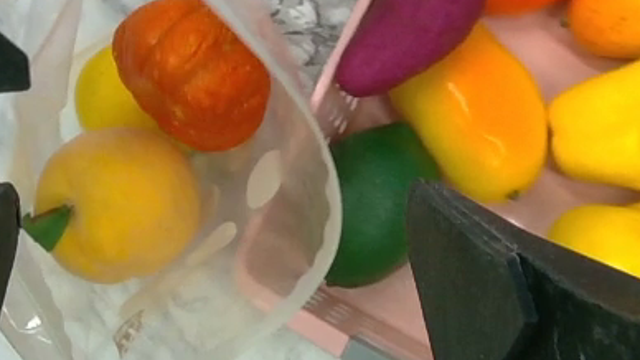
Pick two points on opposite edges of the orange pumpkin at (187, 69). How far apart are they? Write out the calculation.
Actual size ≈ 7.7 cm
Opposite edges: (133, 11), (250, 137)
Size in pixels = √((250 - 133)² + (137 - 11)²) = 172 px
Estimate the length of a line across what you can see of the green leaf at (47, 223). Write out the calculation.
Actual size ≈ 2.0 cm
Opposite edges: (33, 238), (66, 205)
Size in pixels = √((66 - 33)² + (238 - 205)²) = 47 px
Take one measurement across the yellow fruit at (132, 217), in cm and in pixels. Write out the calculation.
Actual size ≈ 7.5 cm
Opposite edges: (60, 149), (174, 257)
Size in pixels = √((174 - 60)² + (257 - 149)²) = 157 px
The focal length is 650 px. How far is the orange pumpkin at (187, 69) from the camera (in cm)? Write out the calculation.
Depth = focal length · actual size / size in pixels = 650 · 7.7 / 172 = 29.1 cm
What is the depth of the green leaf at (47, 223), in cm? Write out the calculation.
Depth = focal length · actual size / size in pixels = 650 · 2.0 / 47 = 27.7 cm
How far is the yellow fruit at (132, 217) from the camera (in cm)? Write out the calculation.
Depth = focal length · actual size / size in pixels = 650 · 7.5 / 157 = 31.1 cm
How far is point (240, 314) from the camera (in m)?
0.37
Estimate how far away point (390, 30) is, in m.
0.30
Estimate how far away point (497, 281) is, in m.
0.10
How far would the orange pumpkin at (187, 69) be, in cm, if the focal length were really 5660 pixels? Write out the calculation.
Depth = focal length · actual size / size in pixels = 5660 · 7.7 / 172 = 253.4 cm
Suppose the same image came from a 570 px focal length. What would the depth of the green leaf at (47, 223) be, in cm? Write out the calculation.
Depth = focal length · actual size / size in pixels = 570 · 2.0 / 47 = 24.3 cm
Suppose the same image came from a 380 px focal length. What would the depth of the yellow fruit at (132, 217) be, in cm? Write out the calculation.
Depth = focal length · actual size / size in pixels = 380 · 7.5 / 157 = 18.2 cm
